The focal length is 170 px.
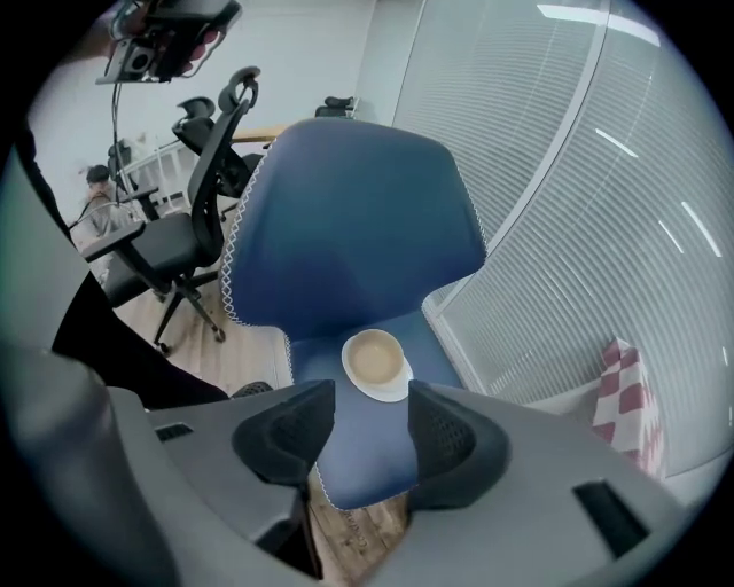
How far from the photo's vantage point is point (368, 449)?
289mm

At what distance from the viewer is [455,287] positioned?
86.7 centimetres

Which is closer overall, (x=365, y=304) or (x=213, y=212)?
(x=365, y=304)

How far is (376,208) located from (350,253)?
0.079m

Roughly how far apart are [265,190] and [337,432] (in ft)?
1.407

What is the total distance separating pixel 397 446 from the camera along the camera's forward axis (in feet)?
0.986

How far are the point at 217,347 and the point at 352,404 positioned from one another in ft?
2.953

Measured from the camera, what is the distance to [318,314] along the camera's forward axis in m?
0.336

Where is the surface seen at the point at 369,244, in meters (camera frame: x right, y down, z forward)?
(0.001, -0.080, 0.269)

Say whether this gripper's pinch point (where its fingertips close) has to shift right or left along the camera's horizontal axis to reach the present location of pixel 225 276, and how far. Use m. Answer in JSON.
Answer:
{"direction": "left", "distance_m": 0.156}

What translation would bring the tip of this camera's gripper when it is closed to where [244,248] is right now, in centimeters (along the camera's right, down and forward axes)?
(-13.6, -10.8, 6.7)

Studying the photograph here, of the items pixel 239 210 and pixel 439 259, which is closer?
pixel 239 210

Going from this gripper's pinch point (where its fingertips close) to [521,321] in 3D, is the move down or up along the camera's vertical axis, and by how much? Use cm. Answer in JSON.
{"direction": "down", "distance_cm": 4.9}

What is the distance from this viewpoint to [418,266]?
34.4cm

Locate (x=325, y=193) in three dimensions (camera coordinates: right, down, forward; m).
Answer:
(-0.056, -0.131, 0.200)

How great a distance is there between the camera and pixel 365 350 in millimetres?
399

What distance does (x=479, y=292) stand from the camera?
2.419 feet

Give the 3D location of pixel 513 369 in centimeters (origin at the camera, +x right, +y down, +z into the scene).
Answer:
(63.2, 32.4, 60.5)

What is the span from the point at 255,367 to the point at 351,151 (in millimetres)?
951

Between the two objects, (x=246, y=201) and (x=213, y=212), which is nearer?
(x=246, y=201)

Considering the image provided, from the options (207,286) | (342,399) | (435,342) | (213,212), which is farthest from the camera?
(207,286)

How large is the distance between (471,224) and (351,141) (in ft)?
0.908

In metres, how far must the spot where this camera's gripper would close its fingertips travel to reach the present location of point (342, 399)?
0.297

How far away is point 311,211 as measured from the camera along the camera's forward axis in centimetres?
20.3

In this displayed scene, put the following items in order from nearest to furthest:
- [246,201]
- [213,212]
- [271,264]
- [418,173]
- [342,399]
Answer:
[246,201]
[271,264]
[418,173]
[342,399]
[213,212]

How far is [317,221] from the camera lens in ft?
0.700

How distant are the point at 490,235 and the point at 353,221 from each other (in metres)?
0.674
